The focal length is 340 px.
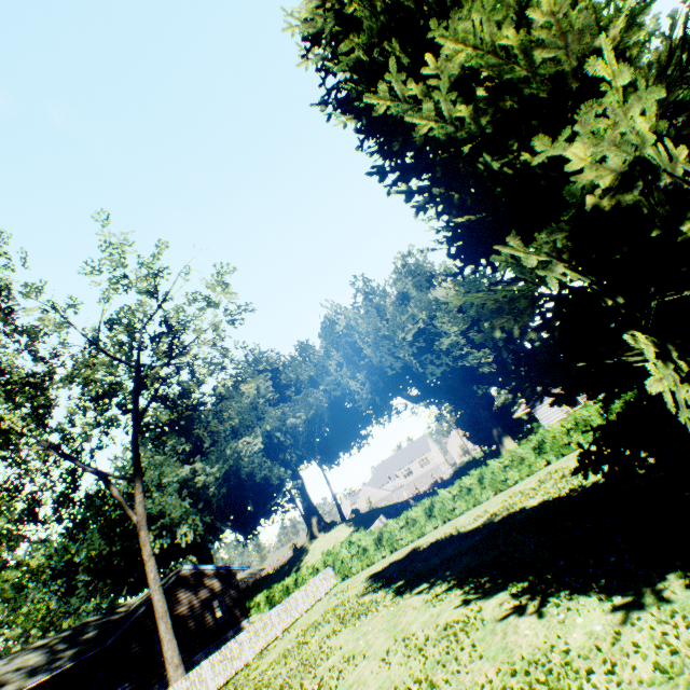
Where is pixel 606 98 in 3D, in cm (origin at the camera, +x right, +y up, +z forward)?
(378, 356, 499)

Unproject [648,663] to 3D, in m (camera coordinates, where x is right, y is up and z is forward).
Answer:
(3.73, -3.92, 4.24)

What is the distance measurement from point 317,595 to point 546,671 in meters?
22.8

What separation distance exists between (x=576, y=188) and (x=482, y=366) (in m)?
27.6

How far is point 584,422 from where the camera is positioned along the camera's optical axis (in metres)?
21.2

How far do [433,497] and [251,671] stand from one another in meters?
14.3

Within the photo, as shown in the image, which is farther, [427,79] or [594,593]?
[427,79]

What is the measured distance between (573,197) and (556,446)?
826 inches

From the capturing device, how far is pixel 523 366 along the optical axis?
9195mm

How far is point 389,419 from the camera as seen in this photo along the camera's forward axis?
3459cm

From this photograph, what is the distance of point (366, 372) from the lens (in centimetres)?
3762

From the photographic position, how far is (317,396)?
147 ft

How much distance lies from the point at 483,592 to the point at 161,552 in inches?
1489

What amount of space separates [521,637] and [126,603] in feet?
106

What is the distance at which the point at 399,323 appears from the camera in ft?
103

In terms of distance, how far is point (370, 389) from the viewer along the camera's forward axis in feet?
117

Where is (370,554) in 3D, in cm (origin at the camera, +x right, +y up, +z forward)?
(186, -1536, 2527)

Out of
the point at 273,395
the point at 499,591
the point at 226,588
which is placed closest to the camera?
the point at 499,591

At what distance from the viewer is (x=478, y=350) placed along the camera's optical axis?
35406 millimetres

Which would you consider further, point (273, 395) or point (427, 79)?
point (273, 395)

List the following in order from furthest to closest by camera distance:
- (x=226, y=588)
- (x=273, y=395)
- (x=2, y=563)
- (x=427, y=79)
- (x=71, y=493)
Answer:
1. (x=2, y=563)
2. (x=273, y=395)
3. (x=226, y=588)
4. (x=71, y=493)
5. (x=427, y=79)

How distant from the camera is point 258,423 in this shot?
44656 millimetres

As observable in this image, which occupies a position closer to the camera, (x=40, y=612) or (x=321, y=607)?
(x=321, y=607)
